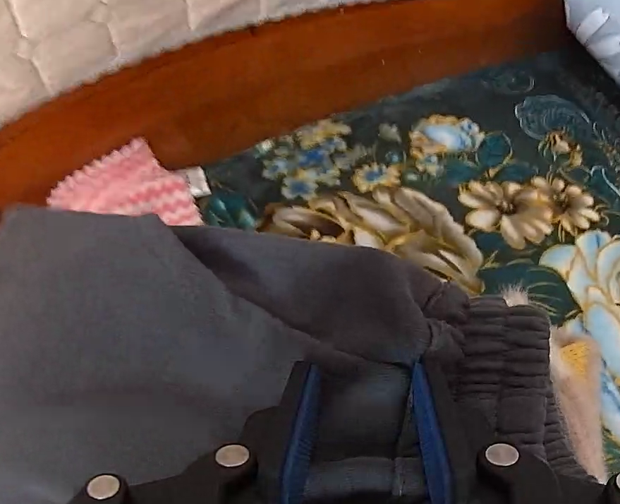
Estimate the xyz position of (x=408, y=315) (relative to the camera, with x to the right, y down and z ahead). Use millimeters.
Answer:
(29, 19, 127)

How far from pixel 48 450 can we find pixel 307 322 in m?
0.10

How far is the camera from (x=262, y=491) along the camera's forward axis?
2.72 inches

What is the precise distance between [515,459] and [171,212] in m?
0.36

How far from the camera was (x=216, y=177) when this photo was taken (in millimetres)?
426

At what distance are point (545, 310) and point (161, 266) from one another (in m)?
0.28

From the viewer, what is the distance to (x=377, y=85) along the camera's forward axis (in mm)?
444

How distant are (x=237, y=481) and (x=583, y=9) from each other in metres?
0.56

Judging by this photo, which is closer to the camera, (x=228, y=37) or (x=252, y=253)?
(x=252, y=253)

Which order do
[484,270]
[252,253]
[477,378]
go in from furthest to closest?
[484,270], [252,253], [477,378]

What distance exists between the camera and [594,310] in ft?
0.96

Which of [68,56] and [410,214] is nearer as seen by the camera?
[68,56]

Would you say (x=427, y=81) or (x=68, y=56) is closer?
(x=68, y=56)

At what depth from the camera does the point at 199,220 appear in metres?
0.39

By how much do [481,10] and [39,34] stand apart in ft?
1.45

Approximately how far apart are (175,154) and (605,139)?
473 millimetres

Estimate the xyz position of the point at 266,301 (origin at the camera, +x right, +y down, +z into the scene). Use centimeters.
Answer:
(-1.4, 1.6, 13.9)

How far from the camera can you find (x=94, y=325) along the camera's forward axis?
13.1 cm

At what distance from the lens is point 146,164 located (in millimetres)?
392

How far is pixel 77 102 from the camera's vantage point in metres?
0.30

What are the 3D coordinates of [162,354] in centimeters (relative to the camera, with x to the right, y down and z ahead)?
(-4.6, 3.1, 12.7)

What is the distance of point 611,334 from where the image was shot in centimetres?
28.0

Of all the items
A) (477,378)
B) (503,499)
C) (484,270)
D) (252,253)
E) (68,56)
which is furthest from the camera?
(484,270)
